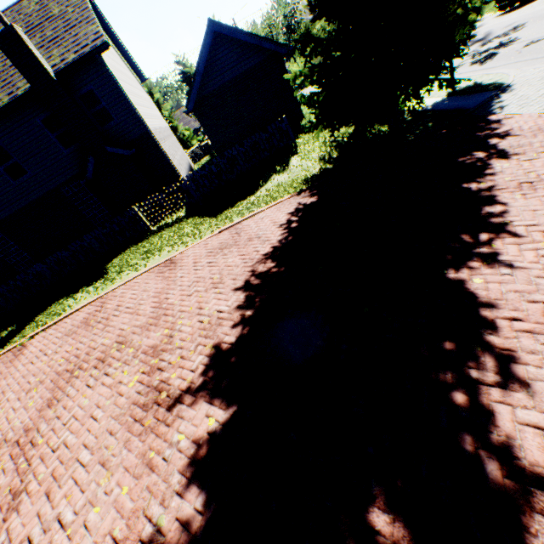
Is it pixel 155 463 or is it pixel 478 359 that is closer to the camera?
pixel 478 359

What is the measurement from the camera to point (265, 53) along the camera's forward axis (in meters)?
13.4

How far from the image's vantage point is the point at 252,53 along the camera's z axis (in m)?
13.2

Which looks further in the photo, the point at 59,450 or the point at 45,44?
the point at 45,44

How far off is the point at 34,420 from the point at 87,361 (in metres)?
1.34

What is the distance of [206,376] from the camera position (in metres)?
4.42

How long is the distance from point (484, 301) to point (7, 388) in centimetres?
1080

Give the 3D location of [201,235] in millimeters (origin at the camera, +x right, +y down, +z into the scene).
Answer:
(-2605, -1326, 9984)

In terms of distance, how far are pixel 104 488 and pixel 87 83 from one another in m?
15.6

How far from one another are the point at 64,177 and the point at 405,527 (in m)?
17.8

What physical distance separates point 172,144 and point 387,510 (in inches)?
838

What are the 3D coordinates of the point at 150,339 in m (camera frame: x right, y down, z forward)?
(-2.66, 1.48, 5.98)

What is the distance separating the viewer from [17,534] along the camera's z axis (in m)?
3.64

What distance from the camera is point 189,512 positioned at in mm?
2971

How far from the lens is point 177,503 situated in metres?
3.09

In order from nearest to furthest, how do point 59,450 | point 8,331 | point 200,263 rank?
1. point 59,450
2. point 200,263
3. point 8,331

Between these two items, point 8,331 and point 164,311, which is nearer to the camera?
point 164,311

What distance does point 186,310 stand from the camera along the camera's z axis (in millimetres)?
6293

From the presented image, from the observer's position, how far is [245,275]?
21.4 feet

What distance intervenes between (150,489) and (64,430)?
267cm

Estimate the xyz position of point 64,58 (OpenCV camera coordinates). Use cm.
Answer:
(-910, -936, 1191)

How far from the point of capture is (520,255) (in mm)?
4059

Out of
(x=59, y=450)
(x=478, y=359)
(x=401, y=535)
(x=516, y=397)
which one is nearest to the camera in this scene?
(x=401, y=535)
